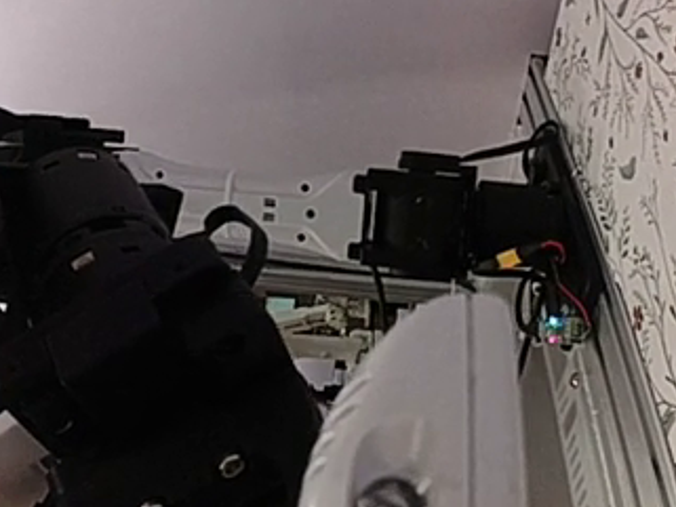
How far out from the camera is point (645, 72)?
1.237 feet

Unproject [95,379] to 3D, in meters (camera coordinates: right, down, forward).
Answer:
(-0.053, 0.028, 0.151)

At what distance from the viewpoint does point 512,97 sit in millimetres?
693

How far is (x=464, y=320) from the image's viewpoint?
6.3cm

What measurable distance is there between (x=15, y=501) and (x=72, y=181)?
0.345ft

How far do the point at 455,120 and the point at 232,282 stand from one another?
23.26 inches

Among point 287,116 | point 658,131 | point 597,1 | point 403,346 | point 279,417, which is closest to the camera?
point 403,346

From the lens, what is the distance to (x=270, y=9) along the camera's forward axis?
0.657 m

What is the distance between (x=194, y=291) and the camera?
0.524 feet

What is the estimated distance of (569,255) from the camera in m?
0.476

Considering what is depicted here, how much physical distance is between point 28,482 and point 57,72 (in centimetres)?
63.2

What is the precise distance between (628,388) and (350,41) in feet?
1.432

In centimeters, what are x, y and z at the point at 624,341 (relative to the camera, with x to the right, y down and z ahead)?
(16.3, 5.3, 38.7)

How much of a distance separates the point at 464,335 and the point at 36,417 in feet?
0.416

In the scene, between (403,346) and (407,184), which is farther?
(407,184)

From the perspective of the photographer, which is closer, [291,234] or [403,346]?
[403,346]

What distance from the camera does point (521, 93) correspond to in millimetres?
689

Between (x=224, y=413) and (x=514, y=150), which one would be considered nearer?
(x=224, y=413)

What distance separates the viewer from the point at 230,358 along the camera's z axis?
159 millimetres

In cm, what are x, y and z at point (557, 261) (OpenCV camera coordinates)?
(15.2, 0.7, 48.4)

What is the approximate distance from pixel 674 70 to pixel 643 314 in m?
0.132

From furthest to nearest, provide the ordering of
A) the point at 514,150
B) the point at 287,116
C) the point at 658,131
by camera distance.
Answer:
the point at 287,116 > the point at 514,150 > the point at 658,131

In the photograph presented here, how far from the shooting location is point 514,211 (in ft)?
1.626
